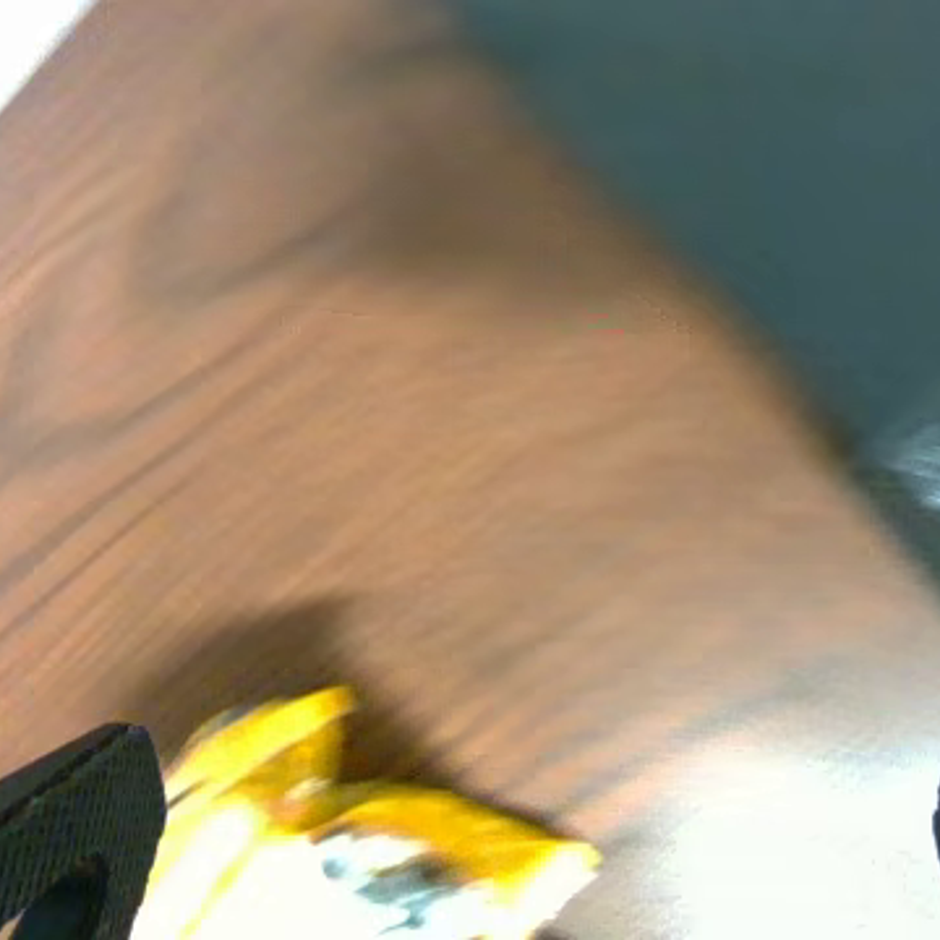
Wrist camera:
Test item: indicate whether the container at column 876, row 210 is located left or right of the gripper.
right
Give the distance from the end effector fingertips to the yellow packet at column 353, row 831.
0.175 m
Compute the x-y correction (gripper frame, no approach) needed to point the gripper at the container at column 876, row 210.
right: 0.097 m; up: 0.032 m
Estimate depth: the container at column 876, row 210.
0.245 m
